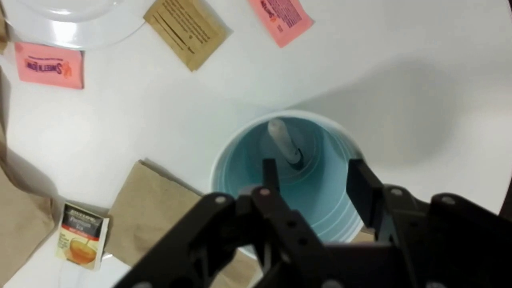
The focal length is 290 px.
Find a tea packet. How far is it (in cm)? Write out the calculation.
Pixel: (84, 226)
Endpoints: (59, 232), (104, 241)
Apparent size = √((104 − 59)² + (241 − 232)²) = 46 px
Physical size ≈ 4.9 cm
Depth = focal length × physical size ÷ apparent size = 290 × 4.9 ÷ 46 = 30.9 cm
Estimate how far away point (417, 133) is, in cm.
27.6
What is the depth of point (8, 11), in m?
0.26
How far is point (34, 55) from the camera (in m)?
0.27
